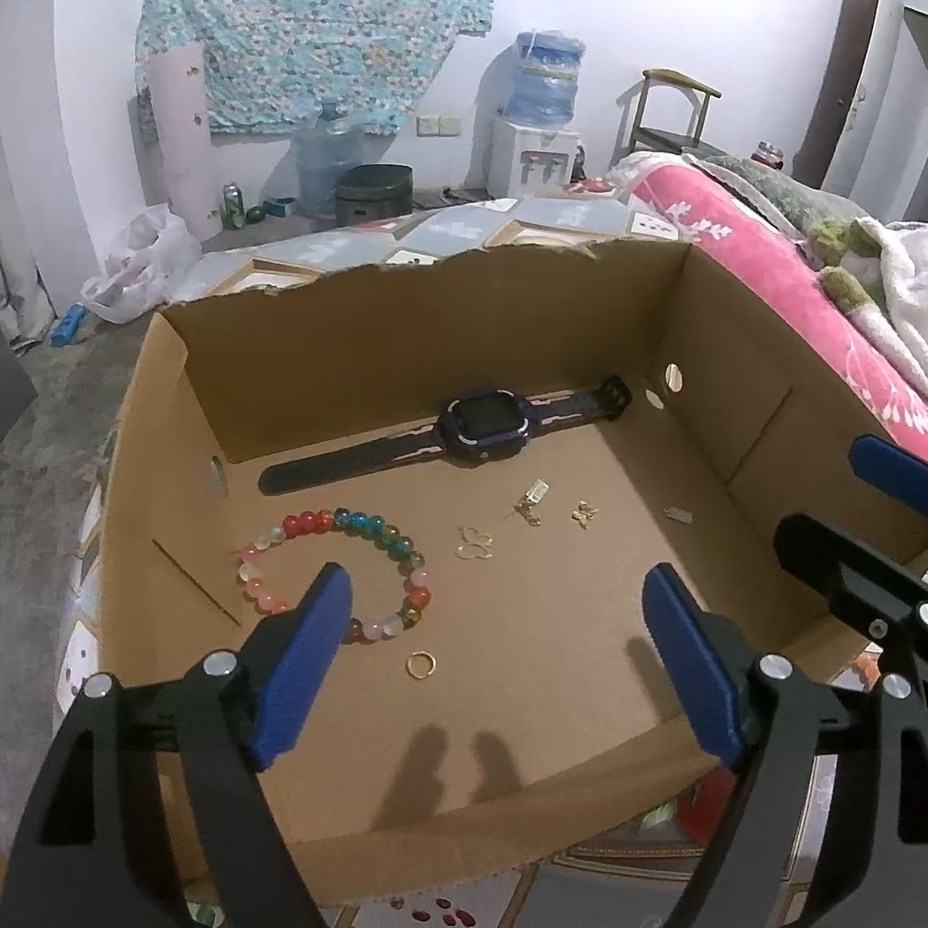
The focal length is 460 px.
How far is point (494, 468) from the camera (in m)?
0.254
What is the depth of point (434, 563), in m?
0.218
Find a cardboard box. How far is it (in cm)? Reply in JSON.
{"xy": [548, 728], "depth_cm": 17.6}
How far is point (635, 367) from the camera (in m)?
0.298
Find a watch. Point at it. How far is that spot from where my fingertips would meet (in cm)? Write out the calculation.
Where the fingertips would meet: at (490, 576), depth ≈ 13.1 cm
Watch: at (484, 425), depth ≈ 25.0 cm
Forward = object depth − fingertip depth = 25.0 − 13.1 = 11.9 cm
Right of the fingertips ≈ -0.3 cm
Down from the fingertips ≈ -5.1 cm
Distance = √(forward² + right² + down²) = √(11.9² + (-0.3)² + (-5.1)²) = 13.0 cm
